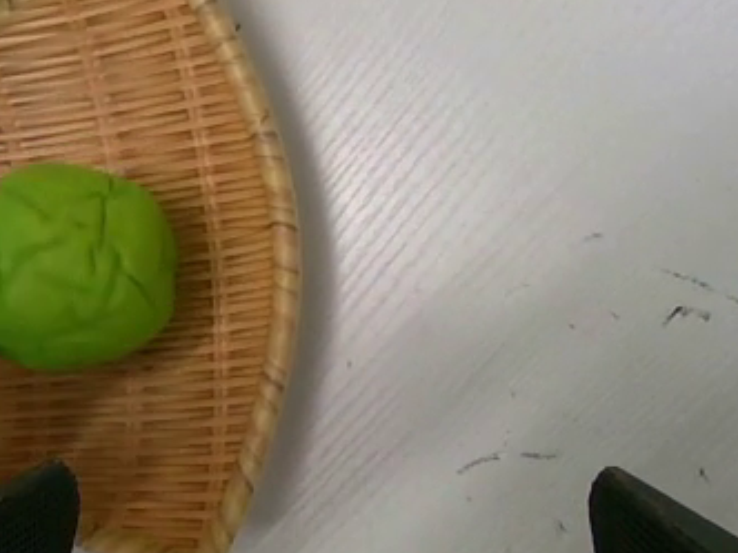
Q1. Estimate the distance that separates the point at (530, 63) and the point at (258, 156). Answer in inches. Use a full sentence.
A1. Going straight from the point at (530, 63) to the point at (258, 156) covers 3.8 inches.

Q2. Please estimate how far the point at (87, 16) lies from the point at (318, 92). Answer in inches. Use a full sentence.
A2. The distance separating the point at (87, 16) and the point at (318, 92) is roughly 3.3 inches.

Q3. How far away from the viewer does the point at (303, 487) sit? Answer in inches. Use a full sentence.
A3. From where the picture was taken, the point at (303, 487) is about 12.5 inches away.

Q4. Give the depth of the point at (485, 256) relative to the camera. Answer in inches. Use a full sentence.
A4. From where the picture was taken, the point at (485, 256) is about 12.1 inches away.

